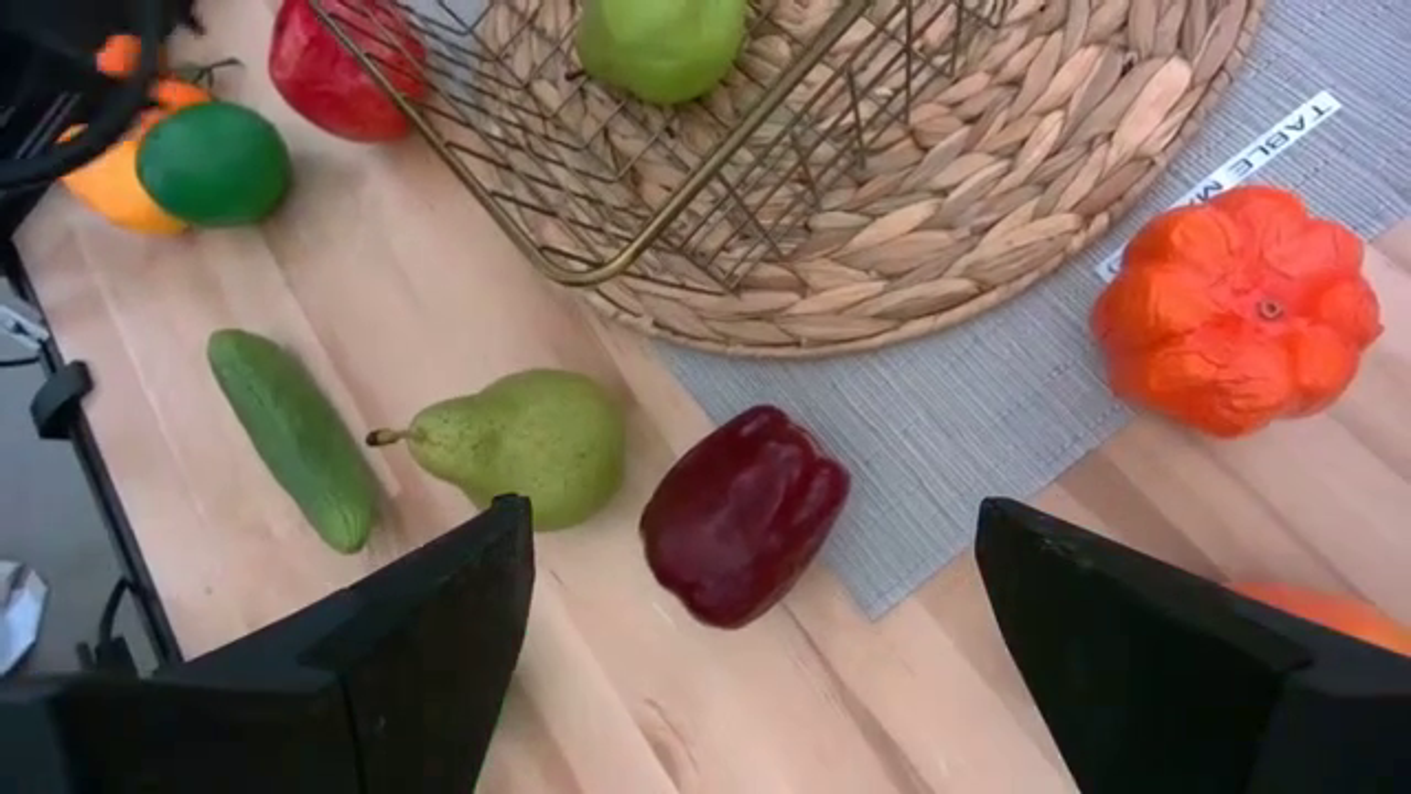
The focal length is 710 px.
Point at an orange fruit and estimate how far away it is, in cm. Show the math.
Position in the image: (1235, 307)
Edges: (1201, 202), (1270, 422)
Apparent span = sqrt((1270 - 1201)**2 + (422 - 202)**2) = 231 px
True span ~ 7.3 cm
Depth = focal length * true span / apparent span = 710 * 7.3 / 231 = 22.4 cm
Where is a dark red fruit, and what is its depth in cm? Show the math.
Position in the image: (741, 512)
Edges: (670, 590), (816, 443)
Apparent span = sqrt((816 - 670)**2 + (590 - 443)**2) = 207 px
True span ~ 7.8 cm
Depth = focal length * true span / apparent span = 710 * 7.8 / 207 = 26.8 cm
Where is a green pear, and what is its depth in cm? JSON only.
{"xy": [519, 442], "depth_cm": 29.1}
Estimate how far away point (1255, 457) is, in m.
0.258
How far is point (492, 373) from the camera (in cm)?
38.3
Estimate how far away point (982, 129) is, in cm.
29.6
